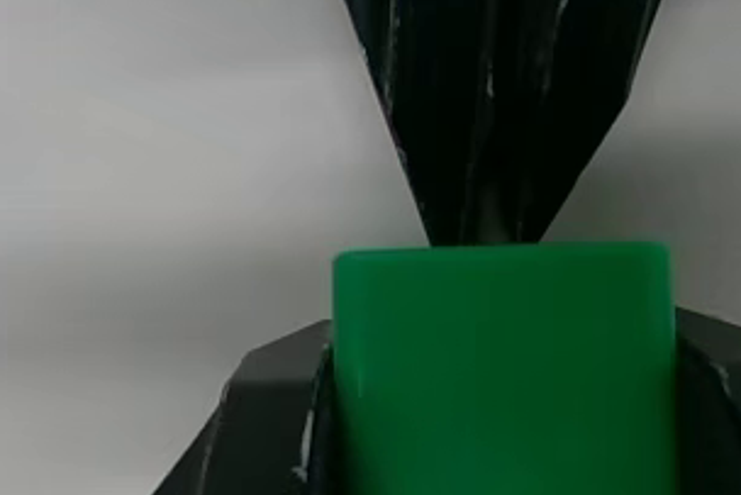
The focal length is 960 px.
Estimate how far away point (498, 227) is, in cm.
9.0
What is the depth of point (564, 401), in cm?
7.8
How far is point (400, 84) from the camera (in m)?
0.079
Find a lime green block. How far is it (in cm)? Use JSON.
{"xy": [503, 371], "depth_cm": 7.8}
